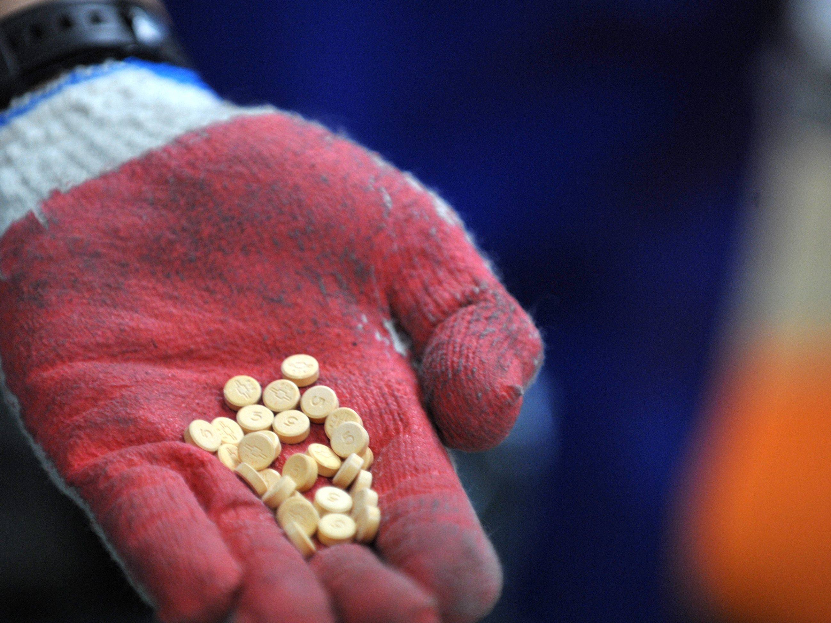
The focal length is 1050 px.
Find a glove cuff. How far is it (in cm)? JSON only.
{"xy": [72, 140], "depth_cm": 31.8}
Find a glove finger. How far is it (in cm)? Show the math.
Position in the image: (459, 324)
Opposite edges: (410, 177), (497, 443)
Span in pixels = sqrt((497 - 410)^2 + (443 - 177)^2) = 280 px
Actual span: about 7.0 cm
Distance = focal length * actual span / span in pixels = 1050 * 7.0 / 280 = 26.2 cm
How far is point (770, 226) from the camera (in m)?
0.426
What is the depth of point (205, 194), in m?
0.297
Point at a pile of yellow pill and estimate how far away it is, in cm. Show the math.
Position in the image: (300, 468)
Opposite edges: (233, 377), (372, 540)
Span in pixels = sqrt((372 - 233)^2 + (540 - 377)^2) = 214 px
Actual span: about 5.4 cm
Distance = focal length * actual span / span in pixels = 1050 * 5.4 / 214 = 26.5 cm
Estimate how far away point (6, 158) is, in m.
0.322
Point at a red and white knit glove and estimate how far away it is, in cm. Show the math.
Position in the image: (216, 294)
Opposite edges: (28, 97), (467, 620)
Span in pixels = sqrt((467 - 28)^2 + (620 - 97)^2) = 683 px
Actual span: about 18.2 cm
Distance = focal length * actual span / span in pixels = 1050 * 18.2 / 683 = 28.0 cm
